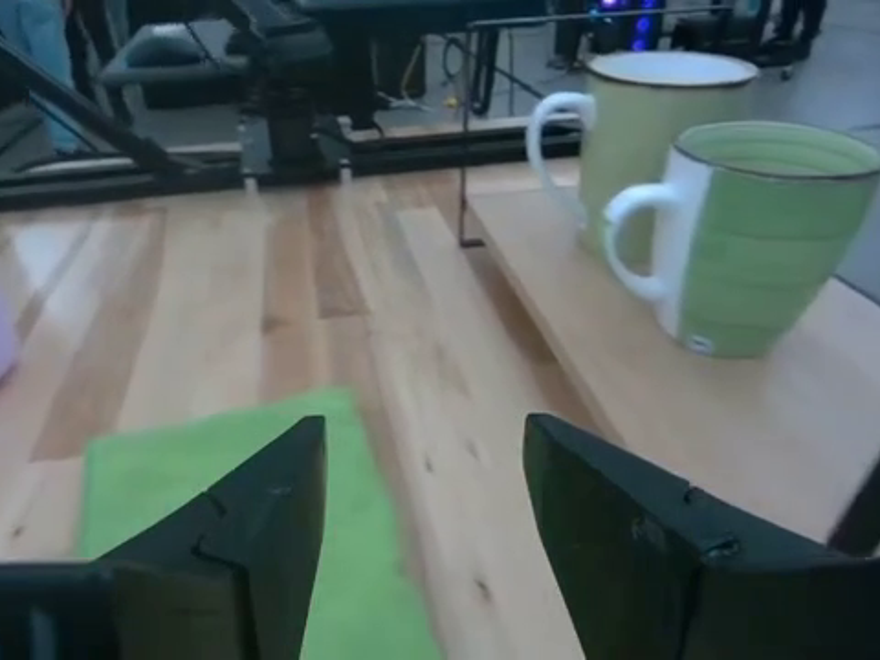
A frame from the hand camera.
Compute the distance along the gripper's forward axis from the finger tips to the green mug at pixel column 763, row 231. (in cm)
The green mug at pixel column 763, row 231: 16.7 centimeters.
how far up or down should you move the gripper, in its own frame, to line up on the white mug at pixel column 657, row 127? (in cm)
The gripper should go 4.7 centimeters up.
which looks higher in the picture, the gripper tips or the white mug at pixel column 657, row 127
In the picture, the white mug at pixel column 657, row 127 appears higher than the gripper tips.
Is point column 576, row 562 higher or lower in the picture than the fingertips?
In the picture, point column 576, row 562 appears lower than the fingertips.
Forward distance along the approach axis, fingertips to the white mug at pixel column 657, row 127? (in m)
Estimated 0.272 meters.
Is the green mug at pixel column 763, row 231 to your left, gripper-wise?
no
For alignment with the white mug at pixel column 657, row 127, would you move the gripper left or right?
Confirmed: right.
